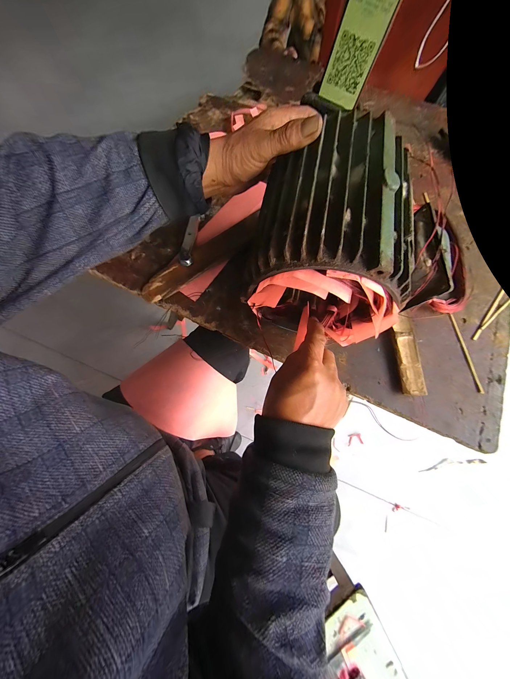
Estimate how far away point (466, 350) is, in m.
0.34
